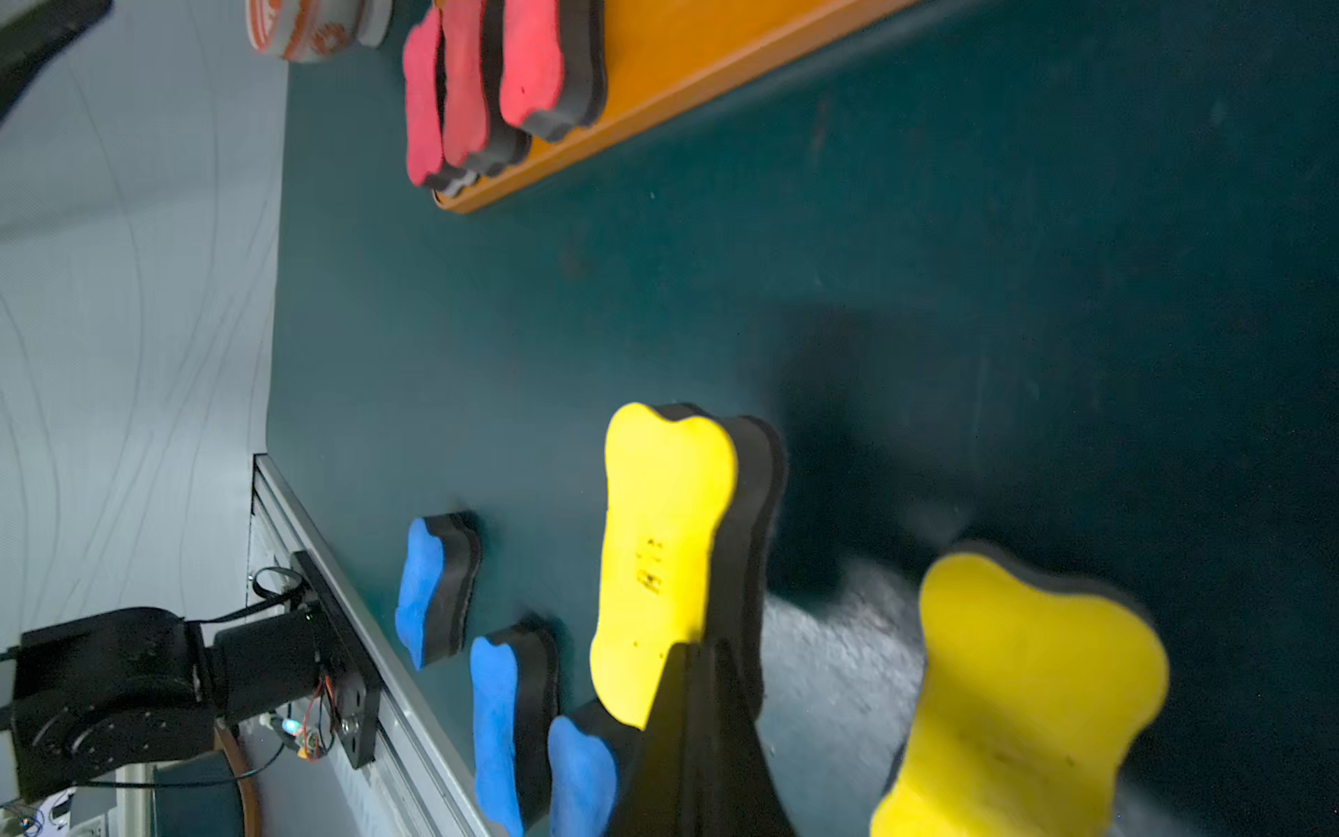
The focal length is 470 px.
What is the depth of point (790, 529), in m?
0.136
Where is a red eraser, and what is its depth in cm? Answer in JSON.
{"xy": [532, 50], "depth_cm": 16.3}
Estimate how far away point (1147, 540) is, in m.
0.091
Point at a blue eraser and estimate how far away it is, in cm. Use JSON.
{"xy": [443, 553], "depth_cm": 22.7}
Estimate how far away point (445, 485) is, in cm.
26.5
